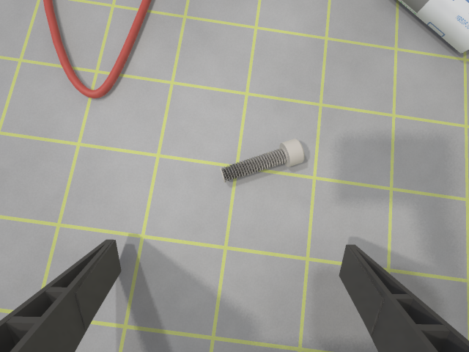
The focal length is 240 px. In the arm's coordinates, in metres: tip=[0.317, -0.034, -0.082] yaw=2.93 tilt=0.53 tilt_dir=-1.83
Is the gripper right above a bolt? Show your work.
Bolt: pixel (283, 155)
Where the gripper would land: (230, 255)
Error right in the picture ≈ 0.024 m
Error up in the picture ≈ 0.048 m
Picture right, in the arm's axes = (cos(yaw), sin(yaw)) = (cos(2.93), sin(2.93)) = (-0.978, 0.210)
Picture up, in the arm's axes = (-sin(yaw), cos(yaw)) = (-0.210, -0.978)
Move = error right · picture right + error up · picture up = 0.024 · (-0.978, 0.210) + 0.048 · (-0.210, -0.978) = (-0.034, -0.042) m
Target = tip + move = (0.317, -0.034) + (-0.034, -0.042) = (0.283, -0.076) m
Length of the move = √((-0.034)² + (-0.042)²) = 0.054 m
Lined up (within 0.02 m)? 0.054 ≥ 0.02, so no
